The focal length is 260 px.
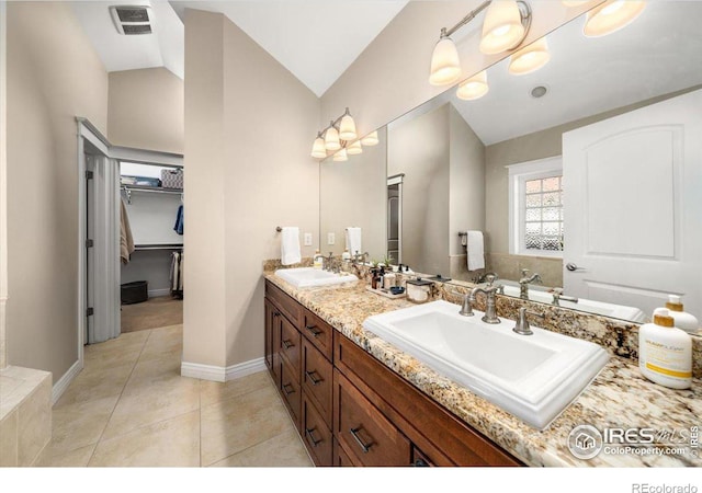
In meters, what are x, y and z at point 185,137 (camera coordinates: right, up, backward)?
(-1.25, 0.82, -1.96)

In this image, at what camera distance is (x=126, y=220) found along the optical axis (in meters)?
3.10

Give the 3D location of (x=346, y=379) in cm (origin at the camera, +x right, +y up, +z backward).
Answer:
(-2, -50, -97)

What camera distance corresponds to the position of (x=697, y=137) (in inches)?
26.0

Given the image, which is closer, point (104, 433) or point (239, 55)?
point (104, 433)

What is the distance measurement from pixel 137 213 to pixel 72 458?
402 centimetres

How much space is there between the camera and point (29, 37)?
5.01 ft

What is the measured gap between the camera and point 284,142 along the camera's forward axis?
227cm

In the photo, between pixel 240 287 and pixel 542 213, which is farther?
pixel 240 287

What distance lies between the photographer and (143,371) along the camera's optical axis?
2.12 m

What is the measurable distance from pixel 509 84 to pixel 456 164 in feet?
1.16

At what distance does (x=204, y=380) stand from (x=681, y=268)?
2.61m

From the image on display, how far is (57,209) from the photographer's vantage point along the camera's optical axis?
1.82 metres

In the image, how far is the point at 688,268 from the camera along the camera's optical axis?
69 centimetres

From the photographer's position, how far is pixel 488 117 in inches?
43.9

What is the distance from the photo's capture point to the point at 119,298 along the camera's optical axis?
9.25ft

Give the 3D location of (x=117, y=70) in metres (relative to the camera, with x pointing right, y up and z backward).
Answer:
(-2.46, 1.86, -2.74)

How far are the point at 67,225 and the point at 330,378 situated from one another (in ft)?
7.64

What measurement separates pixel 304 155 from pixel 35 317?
212 cm

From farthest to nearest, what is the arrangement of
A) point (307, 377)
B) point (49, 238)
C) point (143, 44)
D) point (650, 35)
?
point (143, 44), point (49, 238), point (307, 377), point (650, 35)

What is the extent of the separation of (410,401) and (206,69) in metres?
2.50

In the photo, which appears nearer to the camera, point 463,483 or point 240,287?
point 463,483

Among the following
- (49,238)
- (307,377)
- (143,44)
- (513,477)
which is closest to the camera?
(513,477)
